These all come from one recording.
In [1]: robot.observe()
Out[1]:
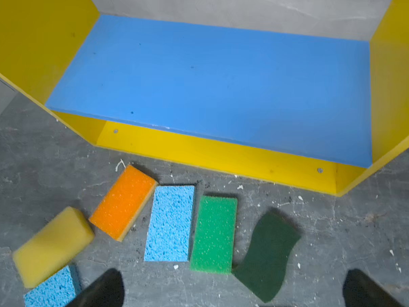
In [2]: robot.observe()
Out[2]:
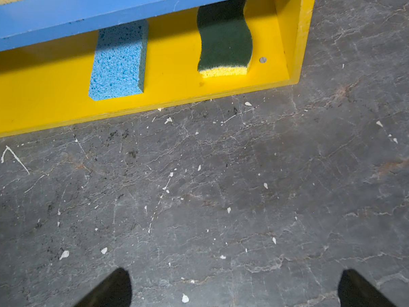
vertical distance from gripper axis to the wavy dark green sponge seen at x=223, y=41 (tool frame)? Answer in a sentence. In the tool frame, the up-or-down offset from the tool line to the wavy dark green sponge seen at x=223, y=41 is 7.1 cm up.
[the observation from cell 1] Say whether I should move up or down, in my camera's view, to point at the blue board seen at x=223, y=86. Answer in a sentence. Going by the hand-eye camera, the hand must shift toward the blue board seen at x=223, y=86 up.
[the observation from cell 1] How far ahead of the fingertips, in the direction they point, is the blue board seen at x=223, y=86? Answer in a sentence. The forward offset of the blue board seen at x=223, y=86 from the gripper's fingertips along the tool axis is 29.1 cm.
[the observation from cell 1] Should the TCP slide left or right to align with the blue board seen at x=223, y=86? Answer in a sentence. For alignment with the blue board seen at x=223, y=86, the direction of travel is left.
